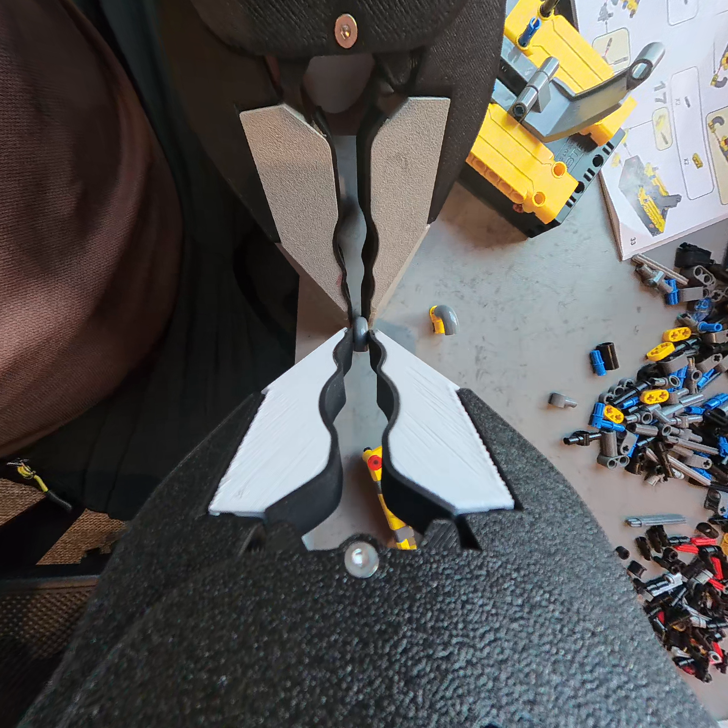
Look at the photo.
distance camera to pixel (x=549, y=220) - 150 mm
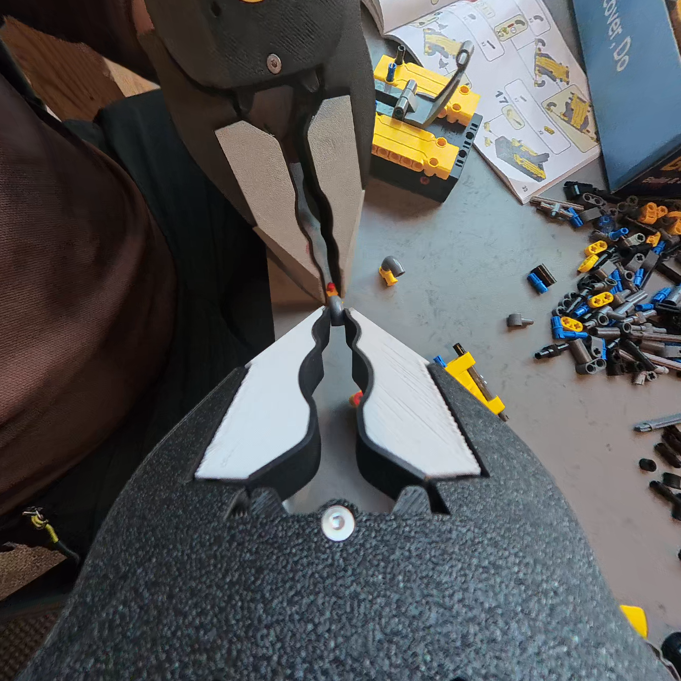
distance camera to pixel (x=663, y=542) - 176 mm
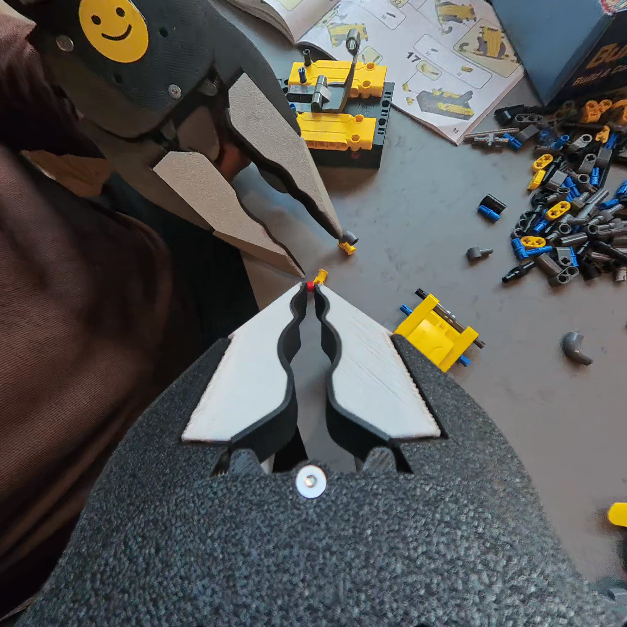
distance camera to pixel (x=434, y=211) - 203 mm
